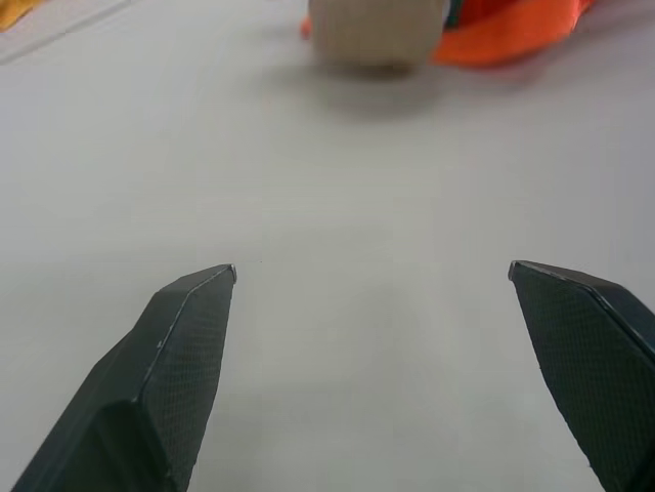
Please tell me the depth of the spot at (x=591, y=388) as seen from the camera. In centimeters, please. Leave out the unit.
7.1
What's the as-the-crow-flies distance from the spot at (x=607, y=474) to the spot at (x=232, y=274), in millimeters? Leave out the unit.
85
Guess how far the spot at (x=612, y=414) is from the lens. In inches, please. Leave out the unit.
2.6
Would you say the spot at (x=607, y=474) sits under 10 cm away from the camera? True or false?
True.
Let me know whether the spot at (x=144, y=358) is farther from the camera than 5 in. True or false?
False.
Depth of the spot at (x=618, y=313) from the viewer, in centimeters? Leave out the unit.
6.6
